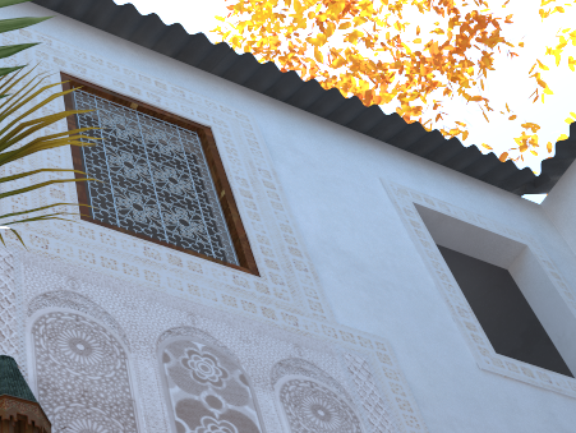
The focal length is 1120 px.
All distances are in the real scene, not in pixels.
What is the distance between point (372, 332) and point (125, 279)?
37.0 inches

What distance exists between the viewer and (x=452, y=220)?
4980 millimetres

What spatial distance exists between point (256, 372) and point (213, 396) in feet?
0.76

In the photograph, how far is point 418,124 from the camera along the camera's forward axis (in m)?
5.27

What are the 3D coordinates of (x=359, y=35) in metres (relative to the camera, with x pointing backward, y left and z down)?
(-8.97, -0.55, -1.41)

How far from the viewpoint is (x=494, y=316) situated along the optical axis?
20.1 ft

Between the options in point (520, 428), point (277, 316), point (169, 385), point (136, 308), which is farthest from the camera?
point (520, 428)

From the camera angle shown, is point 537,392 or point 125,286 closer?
point 125,286

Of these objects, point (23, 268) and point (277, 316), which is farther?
point (277, 316)

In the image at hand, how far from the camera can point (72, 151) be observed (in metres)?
3.69

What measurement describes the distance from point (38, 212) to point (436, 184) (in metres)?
2.41

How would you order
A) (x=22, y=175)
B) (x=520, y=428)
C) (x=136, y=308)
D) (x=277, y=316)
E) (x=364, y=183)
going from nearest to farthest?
(x=22, y=175), (x=136, y=308), (x=277, y=316), (x=520, y=428), (x=364, y=183)

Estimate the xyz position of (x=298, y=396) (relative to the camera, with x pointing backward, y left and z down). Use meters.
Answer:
(-3.20, -0.03, 0.52)

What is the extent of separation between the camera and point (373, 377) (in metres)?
3.51

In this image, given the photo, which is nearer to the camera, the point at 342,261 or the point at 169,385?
the point at 169,385

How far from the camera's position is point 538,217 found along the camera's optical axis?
5567 millimetres

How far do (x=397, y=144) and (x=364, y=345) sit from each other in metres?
1.94

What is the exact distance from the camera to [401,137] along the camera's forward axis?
211 inches

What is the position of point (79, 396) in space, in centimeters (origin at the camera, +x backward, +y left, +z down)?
(-269, 51, 44)

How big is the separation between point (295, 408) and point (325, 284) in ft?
2.58

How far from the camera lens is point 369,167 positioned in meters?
4.96

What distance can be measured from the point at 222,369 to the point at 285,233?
3.22 ft

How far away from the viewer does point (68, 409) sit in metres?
2.63
